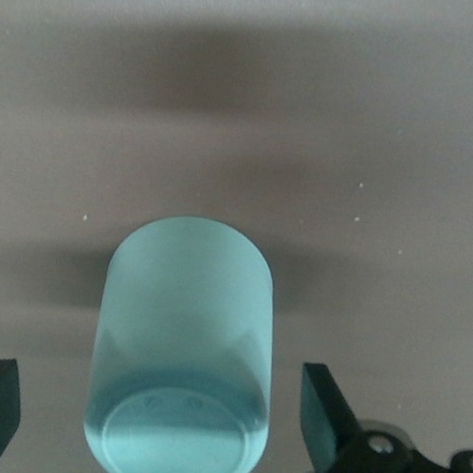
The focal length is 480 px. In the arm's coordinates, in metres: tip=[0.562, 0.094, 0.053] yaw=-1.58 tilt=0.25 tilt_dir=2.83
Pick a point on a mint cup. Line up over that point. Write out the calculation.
Mint cup: at (175, 423)
Spot straight below the gripper: (165, 374)
Gap right in the picture ~ 0.007 m
Gap up in the picture ~ 0.004 m
Picture right, in the arm's axes = (cos(yaw), sin(yaw)) = (cos(-1.58), sin(-1.58)) = (-0.009, -1.000)
Picture up, in the arm's axes = (-sin(yaw), cos(yaw)) = (1.000, -0.009)
Move = gap right * picture right + gap up * picture up = 0.007 * (-0.009, -1.000) + 0.004 * (1.000, -0.009) = (0.004, -0.007) m
Goal = tip + move = (0.562, 0.094) + (0.004, -0.007) = (0.566, 0.087) m
Length of the move = sqrt(0.004**2 + (-0.007)**2) = 0.008 m
Lined up already (within 0.02 m)? 0.008 < 0.02, so yes
